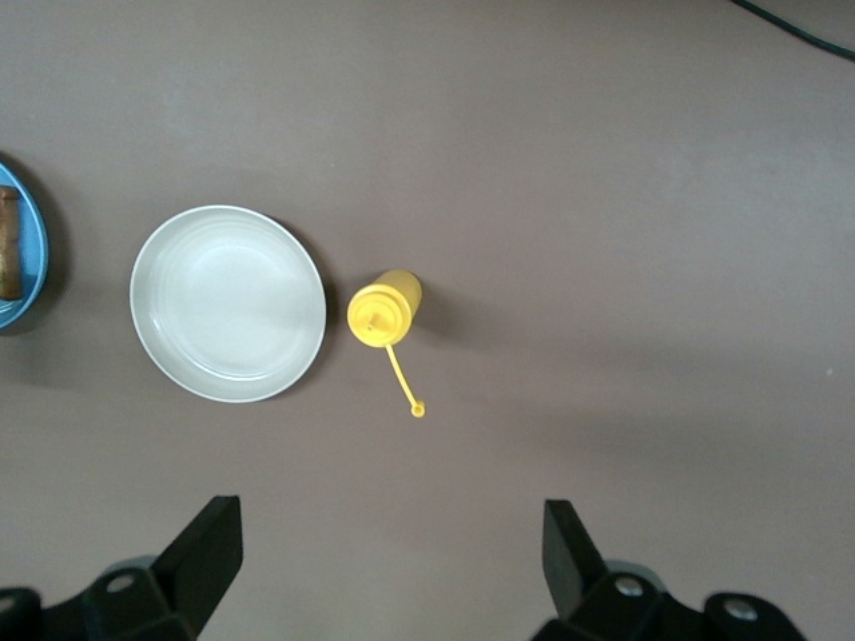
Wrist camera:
Q: What's the distance to the yellow squeeze bottle from the camera position? No need to be exact.
A: ~15 inches
Q: Is the yellow squeeze bottle on the gripper's line, within 1 inch?
A: nope
